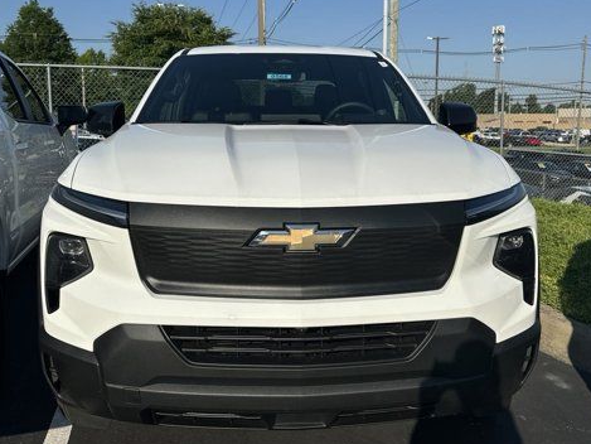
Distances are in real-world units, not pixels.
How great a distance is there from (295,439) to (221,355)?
97cm

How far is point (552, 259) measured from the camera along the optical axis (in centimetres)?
517

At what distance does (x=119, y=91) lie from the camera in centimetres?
1143

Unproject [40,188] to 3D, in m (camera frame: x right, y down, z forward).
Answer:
(-1.78, -0.23, 4.49)

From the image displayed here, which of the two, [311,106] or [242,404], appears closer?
[242,404]

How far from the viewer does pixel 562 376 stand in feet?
12.1

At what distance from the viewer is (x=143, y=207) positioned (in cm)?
218

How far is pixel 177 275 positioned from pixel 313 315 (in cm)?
48

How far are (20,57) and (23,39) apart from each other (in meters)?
1.26

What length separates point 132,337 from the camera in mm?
2129

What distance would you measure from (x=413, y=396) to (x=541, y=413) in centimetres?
137

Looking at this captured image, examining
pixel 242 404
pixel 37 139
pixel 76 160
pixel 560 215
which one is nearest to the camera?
pixel 242 404

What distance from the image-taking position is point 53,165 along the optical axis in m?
4.95

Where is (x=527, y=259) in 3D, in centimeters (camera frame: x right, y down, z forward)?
(87, 14, 239)

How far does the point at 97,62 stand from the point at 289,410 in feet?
165

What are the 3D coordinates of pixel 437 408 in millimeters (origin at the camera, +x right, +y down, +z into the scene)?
(498, 649, 2263)

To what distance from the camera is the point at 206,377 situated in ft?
7.03

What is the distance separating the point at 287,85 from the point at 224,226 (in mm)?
1913

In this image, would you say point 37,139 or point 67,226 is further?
point 37,139

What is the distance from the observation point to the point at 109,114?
12.2 ft

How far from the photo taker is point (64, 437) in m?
2.96

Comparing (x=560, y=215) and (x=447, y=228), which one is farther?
(x=560, y=215)

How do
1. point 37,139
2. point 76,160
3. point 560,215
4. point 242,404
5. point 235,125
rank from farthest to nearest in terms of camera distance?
point 560,215, point 37,139, point 235,125, point 76,160, point 242,404
